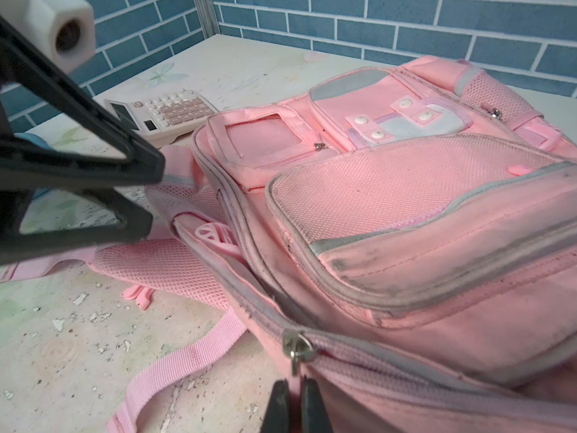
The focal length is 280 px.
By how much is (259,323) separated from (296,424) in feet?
0.17

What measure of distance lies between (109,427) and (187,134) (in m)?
0.36

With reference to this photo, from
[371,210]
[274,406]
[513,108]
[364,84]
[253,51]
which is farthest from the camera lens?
[253,51]

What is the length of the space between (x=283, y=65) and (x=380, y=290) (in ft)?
1.74

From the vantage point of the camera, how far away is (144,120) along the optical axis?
0.42 metres

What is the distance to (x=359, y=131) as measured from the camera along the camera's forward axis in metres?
0.29

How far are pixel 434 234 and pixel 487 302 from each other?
43 millimetres

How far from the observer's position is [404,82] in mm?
357

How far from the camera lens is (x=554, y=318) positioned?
13.6 cm

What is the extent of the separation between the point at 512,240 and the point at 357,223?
85 millimetres

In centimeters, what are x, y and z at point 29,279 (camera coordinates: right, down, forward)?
(-26.8, 6.2, 28.9)

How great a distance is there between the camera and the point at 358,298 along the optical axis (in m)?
0.14

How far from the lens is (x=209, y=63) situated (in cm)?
62.0

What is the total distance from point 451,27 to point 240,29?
49.9cm

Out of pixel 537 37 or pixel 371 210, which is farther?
pixel 537 37

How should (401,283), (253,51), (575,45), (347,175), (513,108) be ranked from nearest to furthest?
(401,283) → (347,175) → (513,108) → (575,45) → (253,51)

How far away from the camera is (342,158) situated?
23.5 cm

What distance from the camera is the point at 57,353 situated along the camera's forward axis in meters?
0.23

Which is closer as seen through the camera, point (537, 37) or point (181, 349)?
point (181, 349)

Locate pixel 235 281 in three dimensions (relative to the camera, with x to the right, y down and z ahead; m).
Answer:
(-0.028, 0.034, 0.151)

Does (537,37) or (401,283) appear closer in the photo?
(401,283)

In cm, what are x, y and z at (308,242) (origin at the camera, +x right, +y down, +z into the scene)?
(1.3, 1.6, 17.2)

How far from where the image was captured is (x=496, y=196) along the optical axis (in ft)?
0.61
